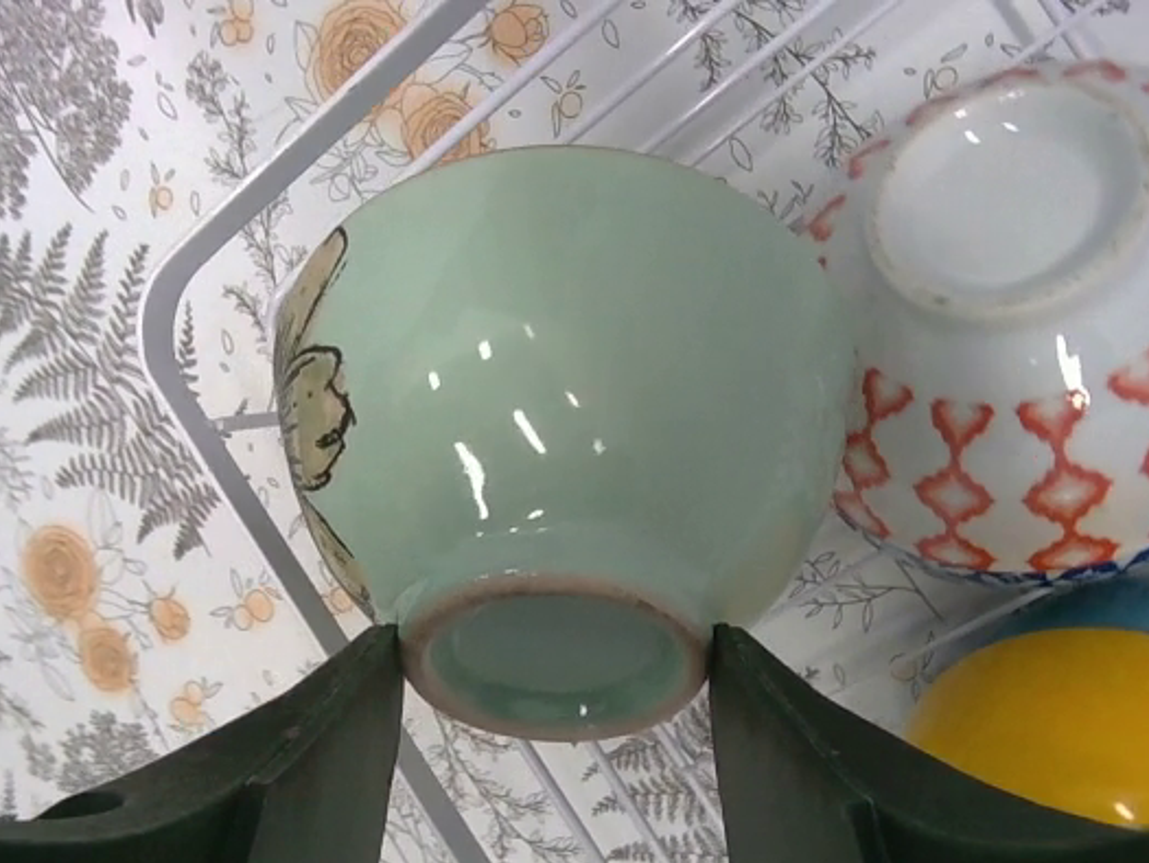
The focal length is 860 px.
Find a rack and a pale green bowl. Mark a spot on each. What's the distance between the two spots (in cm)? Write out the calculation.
Rack: pixel (736, 99), depth ≈ 25.5 cm
Pale green bowl: pixel (567, 366), depth ≈ 12.7 cm
Offset in the image plane ≈ 11.7 cm
Depth offset = 25.5 − 12.7 = 12.8 cm
Distance = √(offset in the image plane² + depth offset²) = √(11.7² + 12.8²) = 17.3 cm
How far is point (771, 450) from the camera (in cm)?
13.9
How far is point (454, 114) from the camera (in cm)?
28.1
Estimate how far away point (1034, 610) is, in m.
0.229
